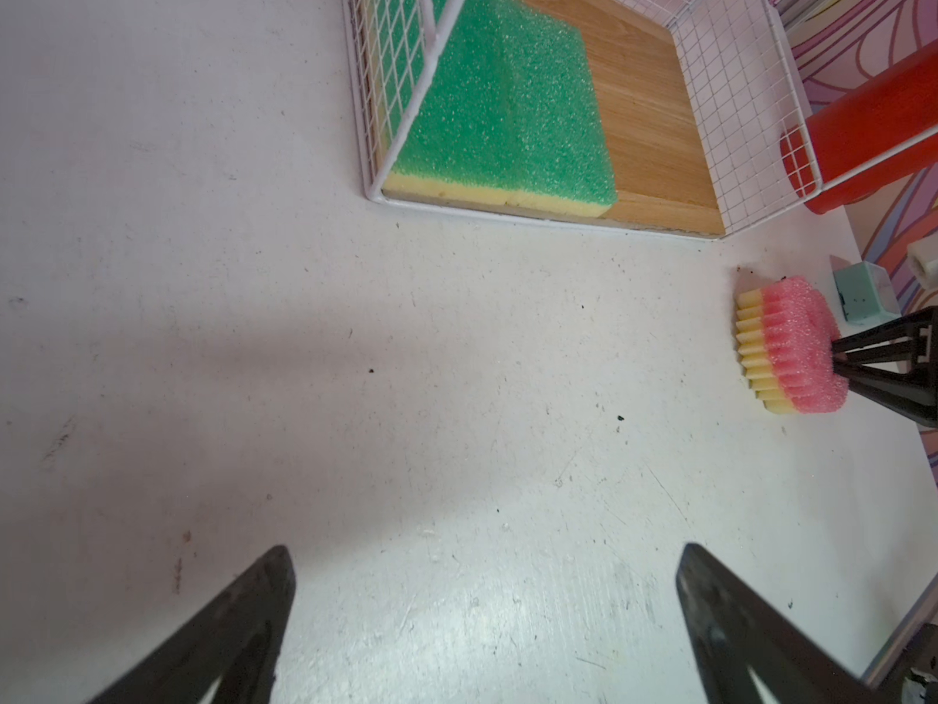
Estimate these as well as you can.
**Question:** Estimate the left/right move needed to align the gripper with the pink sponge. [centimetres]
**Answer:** 23.5 centimeters right

